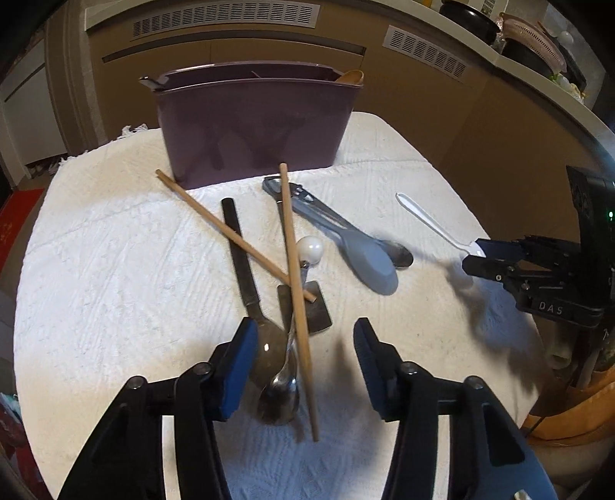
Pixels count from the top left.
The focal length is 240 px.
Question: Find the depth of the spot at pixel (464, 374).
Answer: 15.4 cm

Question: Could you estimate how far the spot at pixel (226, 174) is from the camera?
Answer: 20.8 cm

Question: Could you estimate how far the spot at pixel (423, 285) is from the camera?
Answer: 19.5 cm

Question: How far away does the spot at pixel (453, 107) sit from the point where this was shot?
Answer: 55.0 cm

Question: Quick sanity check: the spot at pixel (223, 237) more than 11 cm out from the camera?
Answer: Yes

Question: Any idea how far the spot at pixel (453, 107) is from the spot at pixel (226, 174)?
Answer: 79.3 cm

